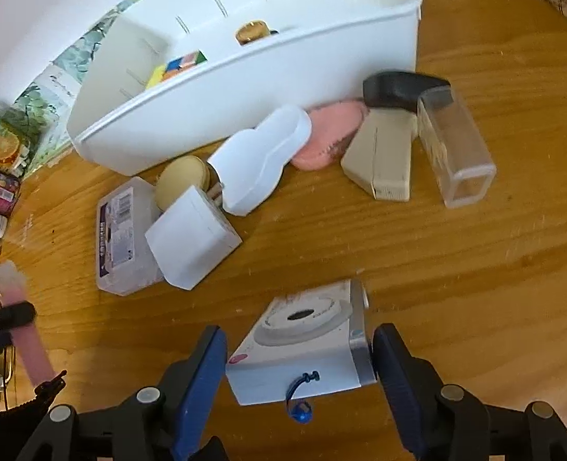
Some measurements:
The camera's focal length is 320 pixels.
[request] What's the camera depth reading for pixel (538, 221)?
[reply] ~162 millimetres
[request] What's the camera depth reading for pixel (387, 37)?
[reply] ~173 millimetres
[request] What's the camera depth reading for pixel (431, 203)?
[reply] ~193 millimetres
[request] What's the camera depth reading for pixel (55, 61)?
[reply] ~363 millimetres
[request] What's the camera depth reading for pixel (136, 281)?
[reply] ~239 millimetres
